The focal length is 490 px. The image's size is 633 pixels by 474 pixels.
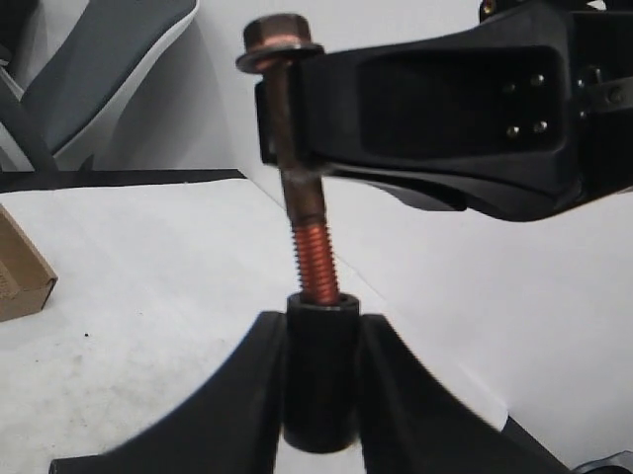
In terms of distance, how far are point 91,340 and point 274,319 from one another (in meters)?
0.419

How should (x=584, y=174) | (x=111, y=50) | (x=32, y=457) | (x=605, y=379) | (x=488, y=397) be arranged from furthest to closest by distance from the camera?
1. (x=111, y=50)
2. (x=488, y=397)
3. (x=605, y=379)
4. (x=32, y=457)
5. (x=584, y=174)

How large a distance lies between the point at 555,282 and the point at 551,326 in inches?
2.45

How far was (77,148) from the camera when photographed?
808mm

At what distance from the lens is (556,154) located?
12.0cm

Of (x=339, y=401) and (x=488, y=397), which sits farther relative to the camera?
(x=488, y=397)

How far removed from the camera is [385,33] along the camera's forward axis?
2.372 feet

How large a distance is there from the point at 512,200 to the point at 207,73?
3.002 ft

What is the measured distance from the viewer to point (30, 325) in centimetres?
44.3

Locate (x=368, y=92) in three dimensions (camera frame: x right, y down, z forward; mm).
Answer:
(11, -28, 109)

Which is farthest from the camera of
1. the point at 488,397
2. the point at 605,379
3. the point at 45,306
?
the point at 488,397

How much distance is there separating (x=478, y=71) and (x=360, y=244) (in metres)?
0.704

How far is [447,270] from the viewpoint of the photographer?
74.5cm

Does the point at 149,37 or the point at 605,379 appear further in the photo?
the point at 149,37

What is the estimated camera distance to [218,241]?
28.16 inches

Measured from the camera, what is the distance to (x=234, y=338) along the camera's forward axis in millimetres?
561

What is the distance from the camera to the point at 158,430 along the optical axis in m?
0.068

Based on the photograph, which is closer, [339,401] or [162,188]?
[339,401]

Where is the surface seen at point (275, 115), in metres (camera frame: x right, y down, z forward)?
(-0.009, -0.023, 0.109)

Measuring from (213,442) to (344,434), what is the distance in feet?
0.167

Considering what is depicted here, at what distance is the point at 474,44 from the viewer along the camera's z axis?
122 millimetres

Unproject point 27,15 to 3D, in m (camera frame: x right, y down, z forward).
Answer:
(-0.741, -0.513, 1.258)

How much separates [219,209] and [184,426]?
74.1cm
